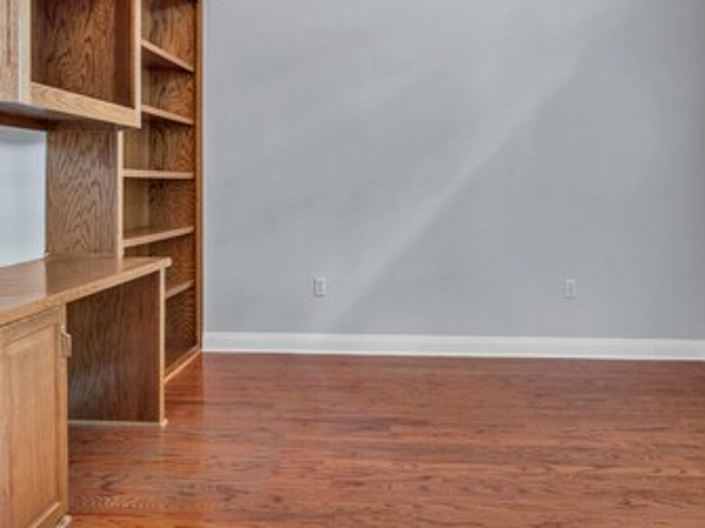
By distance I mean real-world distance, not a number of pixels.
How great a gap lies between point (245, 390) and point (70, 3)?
1961 mm

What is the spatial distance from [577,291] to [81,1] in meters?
3.04

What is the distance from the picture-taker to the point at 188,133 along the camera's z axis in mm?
4143

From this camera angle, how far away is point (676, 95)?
12.9 feet

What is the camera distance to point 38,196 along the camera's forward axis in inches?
118

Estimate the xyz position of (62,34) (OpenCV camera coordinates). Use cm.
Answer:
(-117, -94, 281)

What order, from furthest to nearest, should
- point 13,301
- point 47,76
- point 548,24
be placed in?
1. point 548,24
2. point 47,76
3. point 13,301

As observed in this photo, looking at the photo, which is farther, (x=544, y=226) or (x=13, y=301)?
(x=544, y=226)

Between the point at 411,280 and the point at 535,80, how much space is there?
4.62ft

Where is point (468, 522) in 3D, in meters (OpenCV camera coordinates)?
(0.36, 0.78, 2.22)

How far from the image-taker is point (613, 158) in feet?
13.2

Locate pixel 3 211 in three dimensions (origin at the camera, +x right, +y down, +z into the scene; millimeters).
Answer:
(-1350, -215, 2773)

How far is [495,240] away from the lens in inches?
163

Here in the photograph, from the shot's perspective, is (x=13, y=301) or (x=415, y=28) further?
(x=415, y=28)

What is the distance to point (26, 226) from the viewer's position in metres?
2.93

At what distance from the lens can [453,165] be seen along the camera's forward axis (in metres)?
4.11

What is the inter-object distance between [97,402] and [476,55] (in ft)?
8.98

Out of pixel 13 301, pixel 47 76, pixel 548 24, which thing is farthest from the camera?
pixel 548 24

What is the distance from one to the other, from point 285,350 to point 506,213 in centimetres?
157

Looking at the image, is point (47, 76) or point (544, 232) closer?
point (47, 76)

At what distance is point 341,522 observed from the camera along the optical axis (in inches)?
88.1

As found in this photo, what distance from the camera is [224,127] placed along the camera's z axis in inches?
166

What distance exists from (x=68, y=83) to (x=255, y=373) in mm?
1815
